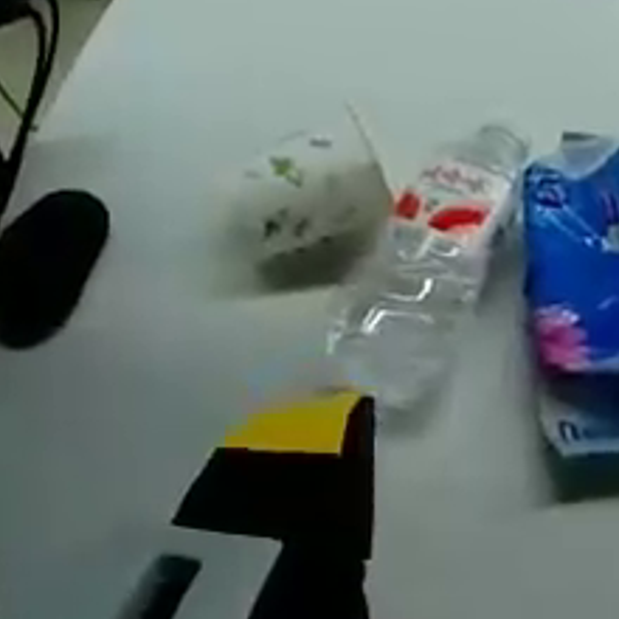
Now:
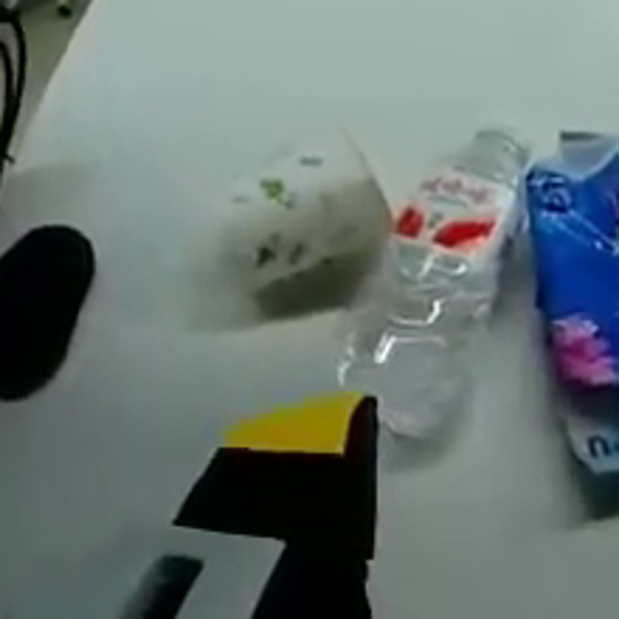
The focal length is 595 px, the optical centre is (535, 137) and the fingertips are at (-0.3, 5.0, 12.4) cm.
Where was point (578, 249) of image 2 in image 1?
[568, 243]
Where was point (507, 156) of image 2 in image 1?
[507, 150]
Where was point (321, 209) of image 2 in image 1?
[326, 189]
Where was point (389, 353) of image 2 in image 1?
[378, 325]
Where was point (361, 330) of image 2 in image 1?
[353, 305]
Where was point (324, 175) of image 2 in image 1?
[332, 157]
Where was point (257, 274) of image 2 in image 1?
[263, 246]
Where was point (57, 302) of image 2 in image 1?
[70, 261]
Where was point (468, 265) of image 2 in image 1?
[460, 249]
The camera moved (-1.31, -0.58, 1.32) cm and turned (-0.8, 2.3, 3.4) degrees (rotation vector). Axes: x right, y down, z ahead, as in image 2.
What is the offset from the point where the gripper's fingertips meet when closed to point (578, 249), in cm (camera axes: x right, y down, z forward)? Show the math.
Match in image 1: (568, 243)
Lens distortion: small
Corrected for the turn = (568, 243) rotated by (0.8, -2.3, -3.4) degrees = (550, 233)
Shift in x = 550 - 578 = -28 px
Pixels from centre = 550 - 535 = 15 px
Depth = (focal length * move right - pixels from centre * move ahead) / shift = (595 * (-1.31) - 15 * 1.32) / (-28) = (-779.45 - 19.8) / (-28) = -799.25 / (-28) = 28.5 cm
Right of the camera = (x - centre x) * depth / focal length = (578 - 535) * 28.5 / 595 = 2.1 cm
Down from the camera = (y - centre y) * depth / focal length = (249 - 137) * 28.5 / 595 = 5.4 cm
From the fingertips = (right, down, depth) - fingertips = (2.1, 5.4, 28.5) - (-0.3, 5.0, 12.4) = (2.4, 0.4, 16.1) cm
If I closed now, would that point be between the fingertips? no
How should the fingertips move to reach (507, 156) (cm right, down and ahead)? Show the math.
Match in image 1: (507, 150)
Lens distortion: small
Corrected for the turn = (507, 150) rotated by (0.8, -2.3, -3.4) degrees = (484, 144)
Shift in x = 484 - 507 = -23 px
Pixels from centre = 484 - 535 = -51 px
Depth = (focal length * move right - pixels from centre * move ahead) / shift = (595 * (-1.31) - (-51) * 1.32) / (-23) = (-779.45 - (-67.32)) / (-23) = -712.13 / (-23) = 31.0 cm
Right of the camera = (x - centre x) * depth / focal length = (507 - 535) * 31.0 / 595 = -1.5 cm
Down from the camera = (y - centre y) * depth / focal length = (156 - 137) * 31.0 / 595 = 1.0 cm
From the fingertips = (right, down, depth) - fingertips = (-1.5, 1.0, 31.0) - (-0.3, 5.0, 12.4) = (-1.2, -4.0, 18.6) cm
If I closed now, would that point be between the fingertips? no
